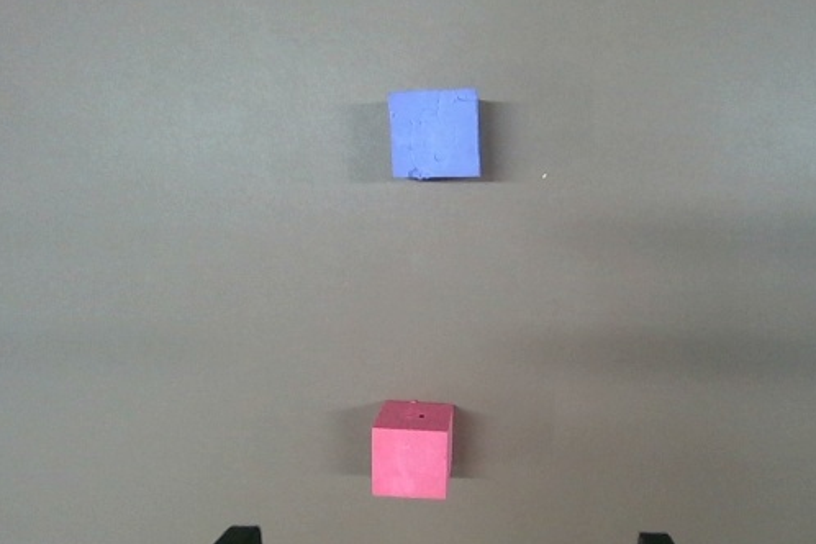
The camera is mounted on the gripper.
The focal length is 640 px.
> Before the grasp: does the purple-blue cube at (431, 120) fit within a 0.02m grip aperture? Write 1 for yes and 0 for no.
0
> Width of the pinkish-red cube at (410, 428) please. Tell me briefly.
About 0.06m across.
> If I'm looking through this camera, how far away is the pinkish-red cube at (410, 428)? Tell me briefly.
Roughly 0.50m.
